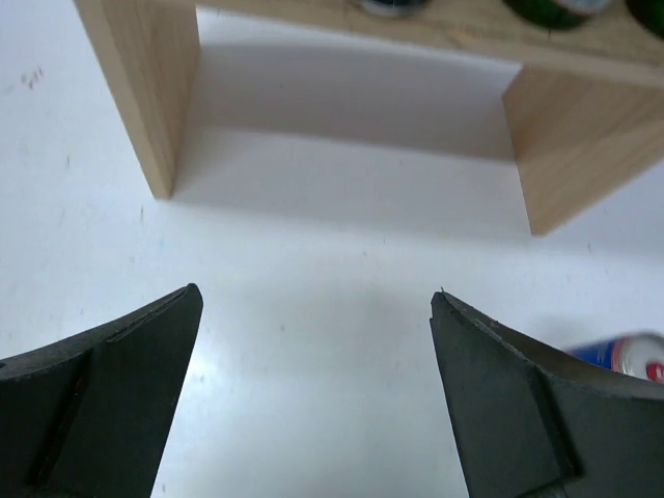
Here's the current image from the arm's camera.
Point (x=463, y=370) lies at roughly 114 mm from the camera.
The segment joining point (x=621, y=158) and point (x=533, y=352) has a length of 330 mm.
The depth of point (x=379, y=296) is 371 mm.
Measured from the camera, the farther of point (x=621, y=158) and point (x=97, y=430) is point (x=621, y=158).
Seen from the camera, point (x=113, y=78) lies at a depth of 234 mm.
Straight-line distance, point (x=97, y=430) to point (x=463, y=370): 92 mm.
